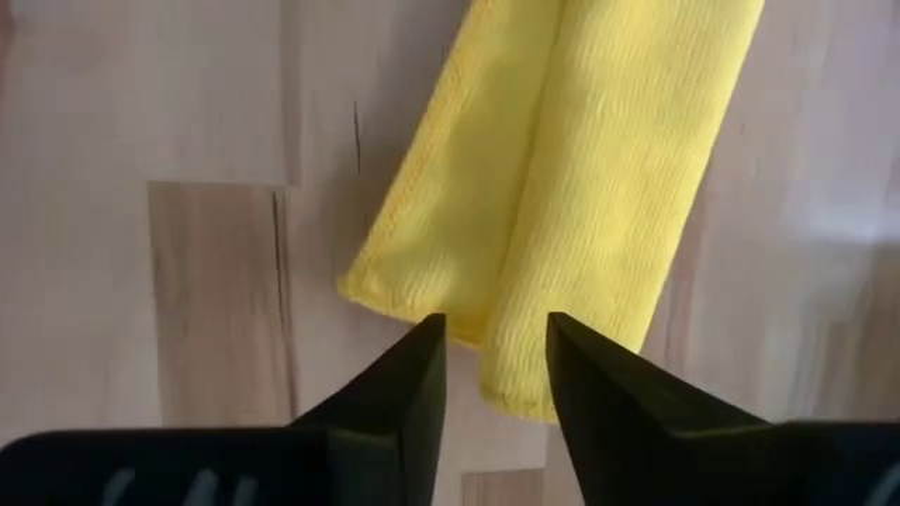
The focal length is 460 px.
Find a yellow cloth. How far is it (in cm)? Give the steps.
Position in the image: (529, 224)
Edges: (428, 108), (681, 227)
Span in the image = sqrt((681 - 428)^2 + (227 - 108)^2) = 280 px
Real span: about 8.4 cm
Distance = focal length * real span / span in the image = 460 * 8.4 / 280 = 13.8 cm
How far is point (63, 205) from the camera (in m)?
0.130
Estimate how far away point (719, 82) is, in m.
0.133
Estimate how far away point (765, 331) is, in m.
0.179
